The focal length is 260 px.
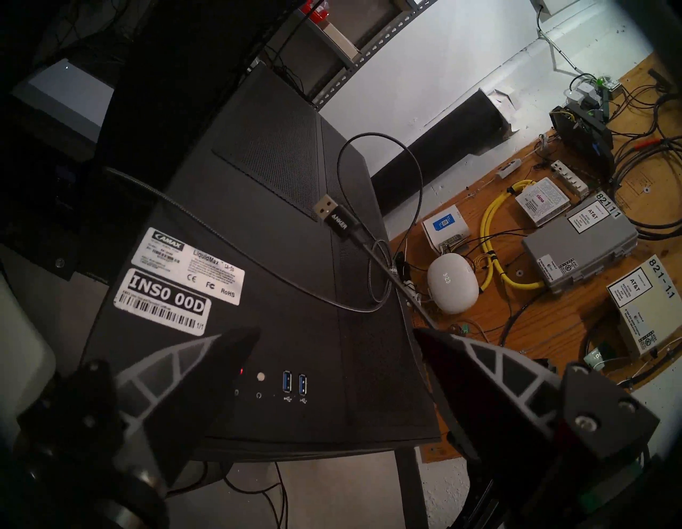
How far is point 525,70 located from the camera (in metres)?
1.296

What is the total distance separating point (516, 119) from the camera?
1.370 meters

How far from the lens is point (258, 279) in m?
0.198

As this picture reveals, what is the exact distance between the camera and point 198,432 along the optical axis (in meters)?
0.070

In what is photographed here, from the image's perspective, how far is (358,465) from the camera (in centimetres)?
93.1

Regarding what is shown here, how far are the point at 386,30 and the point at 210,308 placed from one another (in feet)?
4.667

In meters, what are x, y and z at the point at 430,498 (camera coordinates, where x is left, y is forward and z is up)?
(-0.393, 0.936, -1.017)

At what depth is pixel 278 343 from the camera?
0.596ft

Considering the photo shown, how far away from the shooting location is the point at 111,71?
0.577 metres

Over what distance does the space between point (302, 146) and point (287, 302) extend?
0.943 ft

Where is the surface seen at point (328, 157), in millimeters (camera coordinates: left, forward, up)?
(19, 463, 192)

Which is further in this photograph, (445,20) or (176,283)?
(445,20)

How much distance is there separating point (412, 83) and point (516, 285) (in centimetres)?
128.0

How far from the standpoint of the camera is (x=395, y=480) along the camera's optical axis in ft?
3.345

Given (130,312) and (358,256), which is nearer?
(130,312)

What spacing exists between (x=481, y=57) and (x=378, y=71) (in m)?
0.646

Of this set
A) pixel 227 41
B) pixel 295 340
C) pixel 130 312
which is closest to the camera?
pixel 130 312
